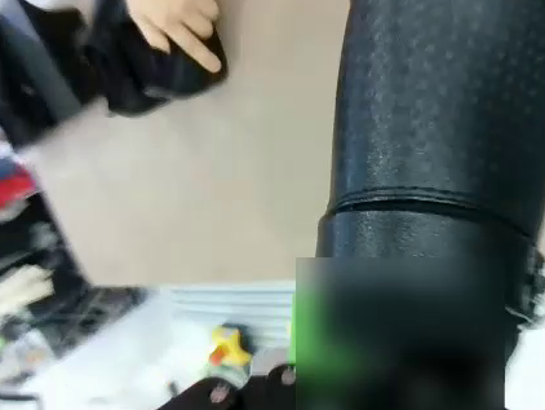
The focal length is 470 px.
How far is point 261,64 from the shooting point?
1.750 feet

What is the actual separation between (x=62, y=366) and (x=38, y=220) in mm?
713

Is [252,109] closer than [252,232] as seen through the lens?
Yes

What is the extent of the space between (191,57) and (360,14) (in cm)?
42.0

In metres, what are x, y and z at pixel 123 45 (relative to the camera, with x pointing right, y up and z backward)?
(-0.199, 0.205, -0.573)

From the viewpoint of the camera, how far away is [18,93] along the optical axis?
0.768m

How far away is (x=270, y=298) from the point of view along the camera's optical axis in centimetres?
95.5

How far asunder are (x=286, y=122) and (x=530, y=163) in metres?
0.443

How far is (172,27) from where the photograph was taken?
48.5 cm

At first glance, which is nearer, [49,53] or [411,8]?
[411,8]

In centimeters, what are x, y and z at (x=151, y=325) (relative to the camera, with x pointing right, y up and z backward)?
(-63.3, -62.2, -234.0)

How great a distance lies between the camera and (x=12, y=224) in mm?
1864

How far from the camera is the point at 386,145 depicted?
118 millimetres

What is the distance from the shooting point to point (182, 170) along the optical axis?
714mm

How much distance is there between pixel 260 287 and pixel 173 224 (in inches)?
10.10

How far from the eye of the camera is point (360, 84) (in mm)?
125

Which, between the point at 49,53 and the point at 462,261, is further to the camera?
the point at 49,53

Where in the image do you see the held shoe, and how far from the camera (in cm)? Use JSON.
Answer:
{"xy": [457, 65], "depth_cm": 11.1}
